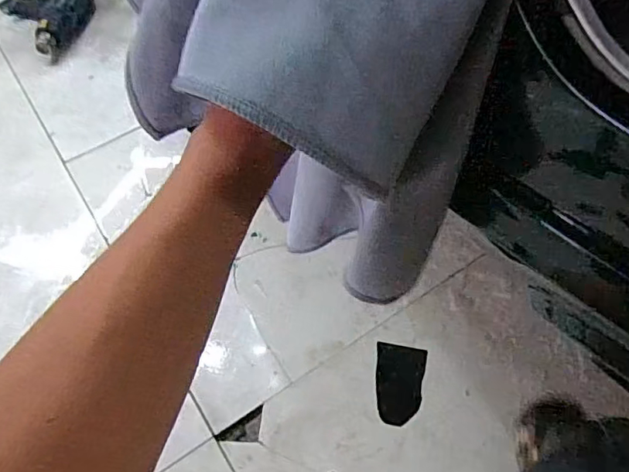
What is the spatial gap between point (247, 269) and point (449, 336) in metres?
0.314

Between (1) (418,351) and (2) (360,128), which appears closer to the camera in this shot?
(2) (360,128)

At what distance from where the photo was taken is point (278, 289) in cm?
78.9

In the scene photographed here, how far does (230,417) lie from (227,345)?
0.102m

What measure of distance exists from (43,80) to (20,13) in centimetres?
28.5

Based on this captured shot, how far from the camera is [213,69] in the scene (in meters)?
0.173

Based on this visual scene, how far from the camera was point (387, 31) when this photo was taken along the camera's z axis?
16.8 centimetres

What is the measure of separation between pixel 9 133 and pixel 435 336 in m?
0.877

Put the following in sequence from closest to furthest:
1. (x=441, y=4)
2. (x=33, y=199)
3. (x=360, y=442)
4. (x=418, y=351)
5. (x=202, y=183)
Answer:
(x=441, y=4), (x=202, y=183), (x=360, y=442), (x=418, y=351), (x=33, y=199)

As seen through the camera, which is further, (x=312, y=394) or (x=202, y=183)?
(x=312, y=394)

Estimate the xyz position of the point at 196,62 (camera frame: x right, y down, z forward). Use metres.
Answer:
(-0.039, -0.058, 0.178)

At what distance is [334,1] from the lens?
16.6 centimetres

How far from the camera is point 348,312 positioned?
2.469 feet

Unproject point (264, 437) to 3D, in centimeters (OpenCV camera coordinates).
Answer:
(-6.2, 25.2, 66.1)

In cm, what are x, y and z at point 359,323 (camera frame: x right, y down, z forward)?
(6.3, 12.4, 74.6)

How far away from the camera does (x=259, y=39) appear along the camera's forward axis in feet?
0.555

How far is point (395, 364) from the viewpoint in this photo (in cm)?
70.9

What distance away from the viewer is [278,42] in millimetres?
167

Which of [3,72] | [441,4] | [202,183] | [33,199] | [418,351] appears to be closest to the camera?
[441,4]

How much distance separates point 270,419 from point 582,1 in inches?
23.67

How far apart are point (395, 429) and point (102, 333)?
0.545 m

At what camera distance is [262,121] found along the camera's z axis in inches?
6.55

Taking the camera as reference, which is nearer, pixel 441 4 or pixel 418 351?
pixel 441 4
